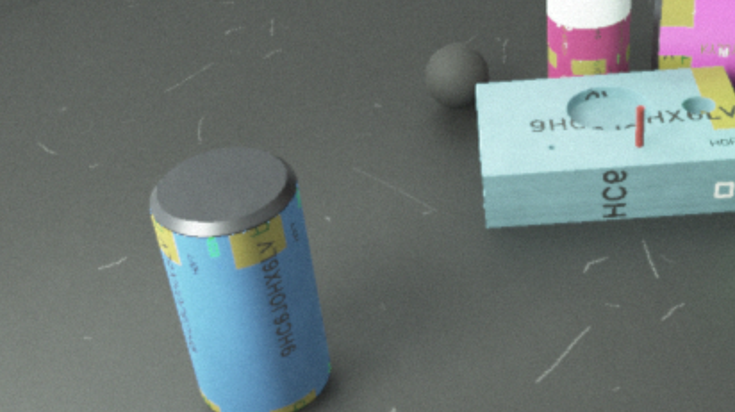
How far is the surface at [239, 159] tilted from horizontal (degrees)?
0°
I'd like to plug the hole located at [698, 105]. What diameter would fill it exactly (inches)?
0.8 inches
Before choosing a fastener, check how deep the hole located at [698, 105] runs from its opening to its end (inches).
0.4 inches
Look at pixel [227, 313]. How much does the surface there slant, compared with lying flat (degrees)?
90°
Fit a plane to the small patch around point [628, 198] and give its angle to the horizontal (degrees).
90°
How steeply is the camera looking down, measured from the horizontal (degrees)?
36°
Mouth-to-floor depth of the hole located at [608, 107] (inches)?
0.3 inches
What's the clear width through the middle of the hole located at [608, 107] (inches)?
2.0 inches
